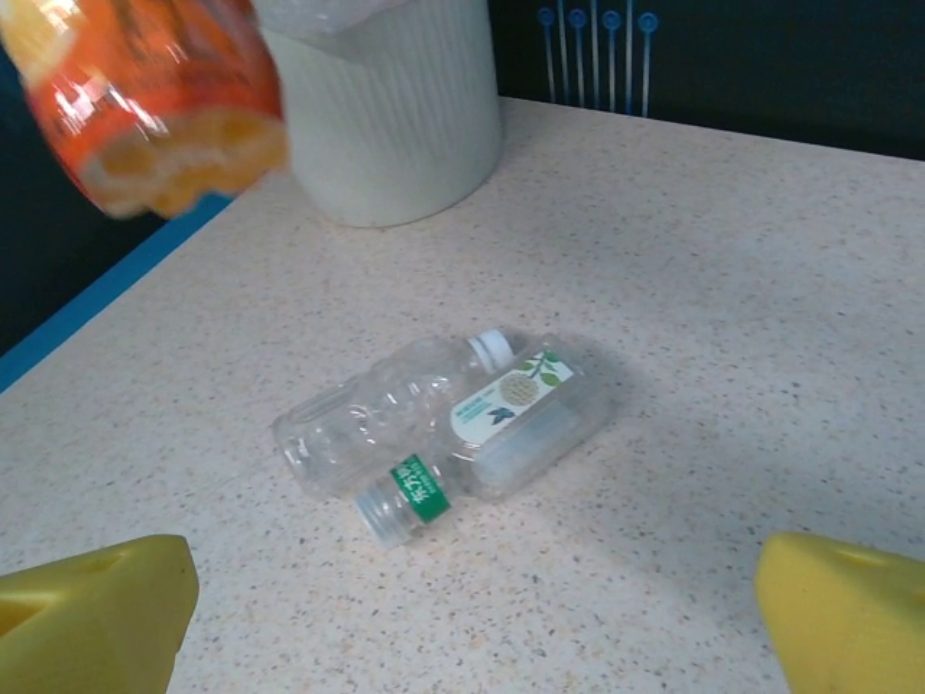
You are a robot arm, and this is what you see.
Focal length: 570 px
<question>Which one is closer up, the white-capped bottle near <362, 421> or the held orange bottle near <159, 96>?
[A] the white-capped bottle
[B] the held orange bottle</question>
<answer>[B] the held orange bottle</answer>
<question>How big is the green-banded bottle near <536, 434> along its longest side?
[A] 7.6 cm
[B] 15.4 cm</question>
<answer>[B] 15.4 cm</answer>
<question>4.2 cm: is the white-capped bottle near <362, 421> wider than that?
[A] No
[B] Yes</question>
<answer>[B] Yes</answer>
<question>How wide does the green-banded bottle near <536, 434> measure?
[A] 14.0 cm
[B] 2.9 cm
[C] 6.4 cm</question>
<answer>[C] 6.4 cm</answer>
